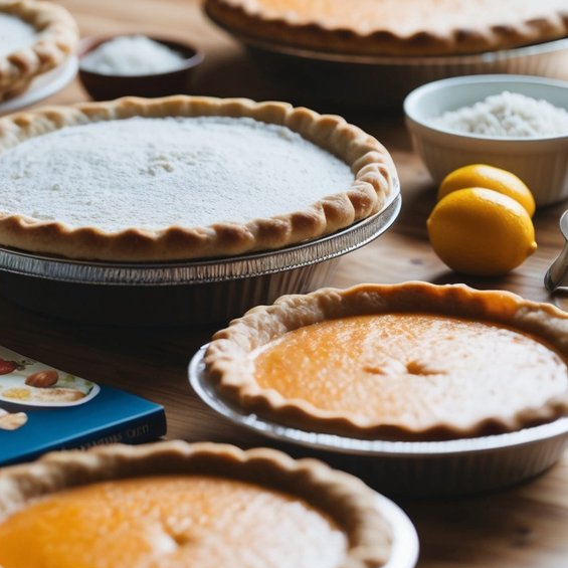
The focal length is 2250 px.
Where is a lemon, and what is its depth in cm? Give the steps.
Position in the image: (481, 231)
Edges: (426, 220), (535, 241)
Size in pixels = √((535 − 426)² + (241 − 220)²) = 111 px
Physical size ≈ 6.3 cm
Depth = focal length × physical size ÷ size in pixels = 2250 × 6.3 ÷ 111 = 127.7 cm
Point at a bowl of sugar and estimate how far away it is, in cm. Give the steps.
Position in the image: (136, 65)
Edges: (79, 67), (199, 64)
Size in pixels = √((199 − 79)² + (67 − 64)²) = 120 px
Physical size ≈ 8.3 cm
Depth = focal length × physical size ÷ size in pixels = 2250 × 8.3 ÷ 120 = 155.6 cm
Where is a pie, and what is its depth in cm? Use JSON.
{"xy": [158, 180], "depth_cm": 125.5}
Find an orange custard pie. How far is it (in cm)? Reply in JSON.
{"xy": [169, 534], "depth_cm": 97.6}
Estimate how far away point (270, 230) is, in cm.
118.4
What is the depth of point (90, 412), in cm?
112.1
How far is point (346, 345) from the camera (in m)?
1.121
